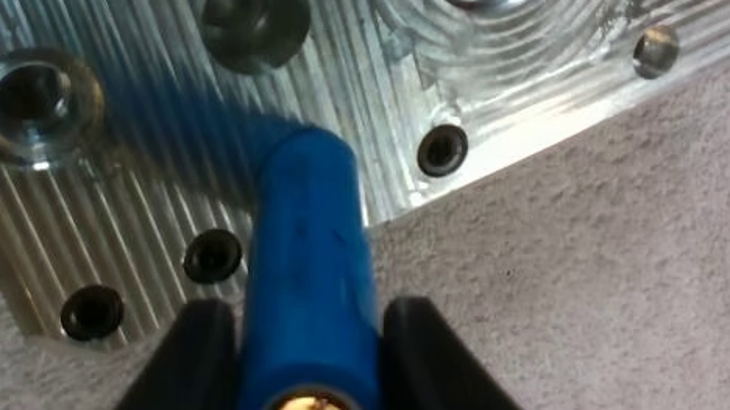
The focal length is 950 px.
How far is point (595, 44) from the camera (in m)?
0.18
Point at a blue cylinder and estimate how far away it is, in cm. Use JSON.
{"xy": [311, 320], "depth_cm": 10.0}
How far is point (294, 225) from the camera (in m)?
0.12
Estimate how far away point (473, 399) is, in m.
0.08
